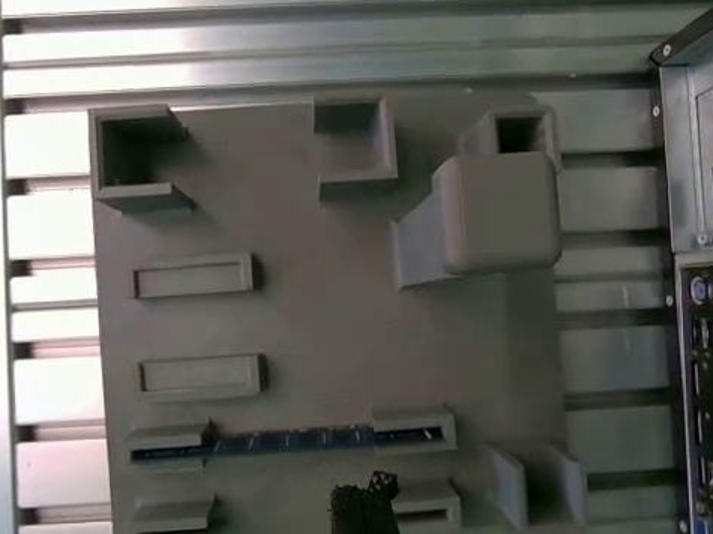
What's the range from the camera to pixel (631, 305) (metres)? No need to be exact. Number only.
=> 0.30
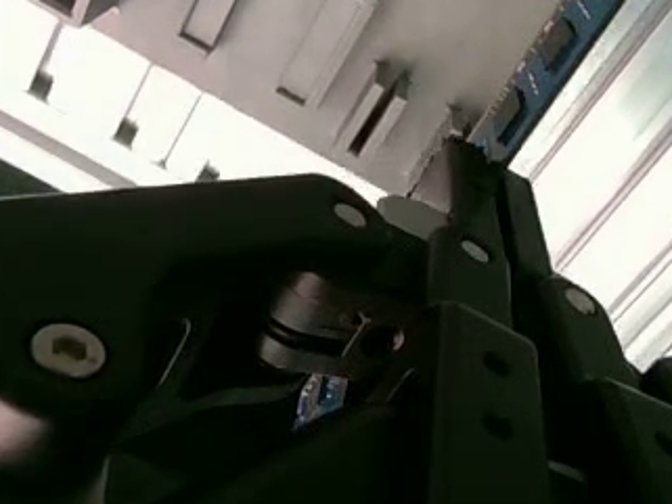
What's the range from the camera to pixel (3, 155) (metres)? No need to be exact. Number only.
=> 0.39
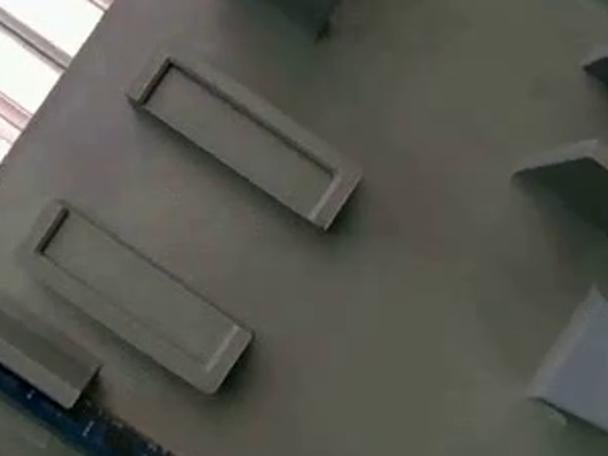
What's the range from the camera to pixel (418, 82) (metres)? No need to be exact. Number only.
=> 0.20
